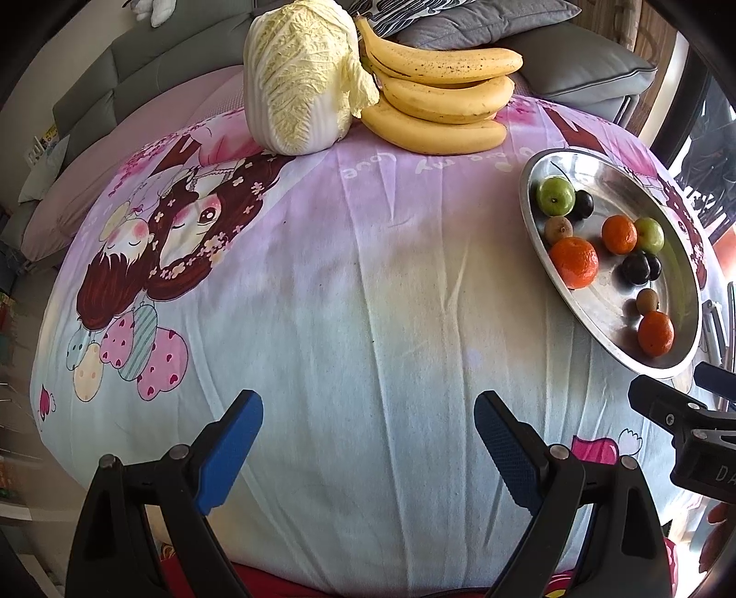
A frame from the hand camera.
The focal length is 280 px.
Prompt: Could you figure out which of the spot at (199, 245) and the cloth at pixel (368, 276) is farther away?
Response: spot at (199, 245)

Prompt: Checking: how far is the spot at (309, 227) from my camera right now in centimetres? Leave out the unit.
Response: 22.8

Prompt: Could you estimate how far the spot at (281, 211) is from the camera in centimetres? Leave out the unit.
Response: 23.9

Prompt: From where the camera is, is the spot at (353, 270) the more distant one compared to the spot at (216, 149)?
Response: no

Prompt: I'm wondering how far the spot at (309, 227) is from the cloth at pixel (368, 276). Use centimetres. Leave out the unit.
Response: 7.3

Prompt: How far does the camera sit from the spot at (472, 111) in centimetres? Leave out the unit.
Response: 21.3

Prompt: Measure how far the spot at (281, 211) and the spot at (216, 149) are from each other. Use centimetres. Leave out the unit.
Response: 20.1

